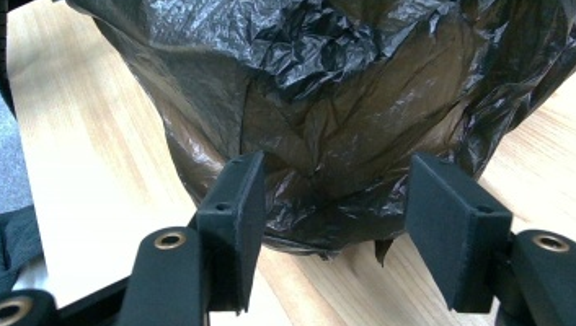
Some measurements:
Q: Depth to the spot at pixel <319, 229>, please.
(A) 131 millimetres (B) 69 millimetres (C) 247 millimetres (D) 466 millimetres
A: A
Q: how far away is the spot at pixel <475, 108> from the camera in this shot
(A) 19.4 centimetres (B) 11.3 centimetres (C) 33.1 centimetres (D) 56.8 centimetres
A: B
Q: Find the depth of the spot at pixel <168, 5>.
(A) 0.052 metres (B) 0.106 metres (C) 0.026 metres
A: B
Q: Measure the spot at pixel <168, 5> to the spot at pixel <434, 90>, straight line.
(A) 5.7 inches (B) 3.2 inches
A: B
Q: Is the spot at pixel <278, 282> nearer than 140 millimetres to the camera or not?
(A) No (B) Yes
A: A
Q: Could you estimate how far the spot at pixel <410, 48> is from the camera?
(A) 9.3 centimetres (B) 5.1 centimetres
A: A
